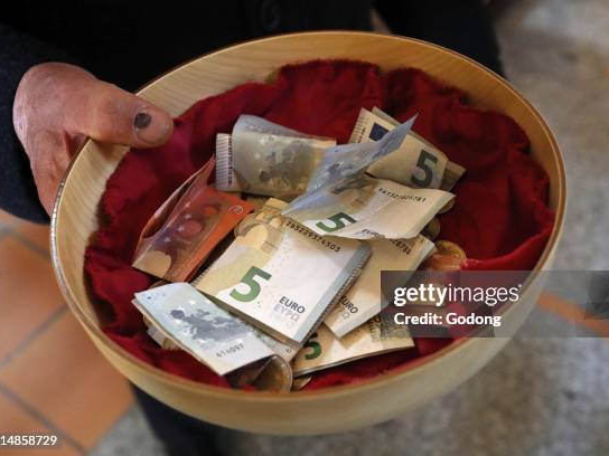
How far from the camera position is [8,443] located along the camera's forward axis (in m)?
1.01

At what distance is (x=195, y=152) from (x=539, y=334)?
74 cm

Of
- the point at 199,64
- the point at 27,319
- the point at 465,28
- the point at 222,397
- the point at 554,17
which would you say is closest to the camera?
the point at 222,397

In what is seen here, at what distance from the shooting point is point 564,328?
1056 mm

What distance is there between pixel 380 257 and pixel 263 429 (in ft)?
0.52

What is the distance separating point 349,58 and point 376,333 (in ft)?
0.89

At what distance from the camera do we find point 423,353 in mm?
422

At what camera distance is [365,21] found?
839mm

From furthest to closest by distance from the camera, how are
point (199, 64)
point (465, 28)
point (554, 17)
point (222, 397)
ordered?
point (554, 17) → point (465, 28) → point (199, 64) → point (222, 397)

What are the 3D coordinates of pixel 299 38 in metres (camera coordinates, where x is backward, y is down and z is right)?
(-0.56, -0.17, 0.00)

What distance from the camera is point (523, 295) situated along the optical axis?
14.8 inches

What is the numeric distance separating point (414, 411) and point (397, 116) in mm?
582

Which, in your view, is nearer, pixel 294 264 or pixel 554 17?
pixel 294 264

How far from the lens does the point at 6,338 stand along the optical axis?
115 centimetres

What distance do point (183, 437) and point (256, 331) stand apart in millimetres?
469

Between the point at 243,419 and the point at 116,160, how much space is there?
0.26m

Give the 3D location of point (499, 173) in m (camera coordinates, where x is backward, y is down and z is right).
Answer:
(-0.50, -0.05, 0.16)

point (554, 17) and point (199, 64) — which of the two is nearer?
point (199, 64)

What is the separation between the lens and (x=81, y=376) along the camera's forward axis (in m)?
1.08

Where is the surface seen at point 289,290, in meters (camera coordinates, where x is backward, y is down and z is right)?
(-0.47, 0.05, -0.01)

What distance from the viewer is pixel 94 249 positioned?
488 mm

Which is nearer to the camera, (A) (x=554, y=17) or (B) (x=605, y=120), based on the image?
(B) (x=605, y=120)

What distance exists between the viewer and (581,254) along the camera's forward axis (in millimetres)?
1141
